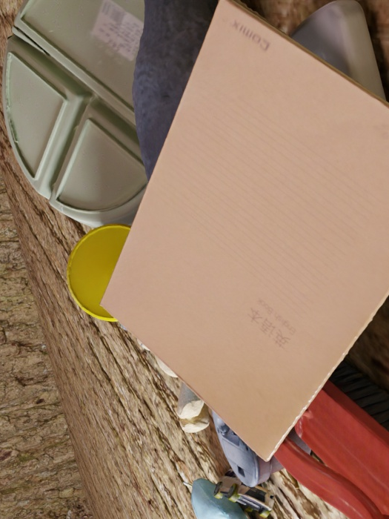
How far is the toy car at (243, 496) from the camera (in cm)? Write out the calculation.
Opposite edges: (218, 482), (272, 509)
Real size ≈ 5.9 cm
Apparent size = √((272 − 218)² + (509 − 482)²) = 60 px
Focal length ≈ 680 px
Depth = focal length × real size ÷ apparent size = 680 × 5.9 ÷ 60 = 66.9 cm
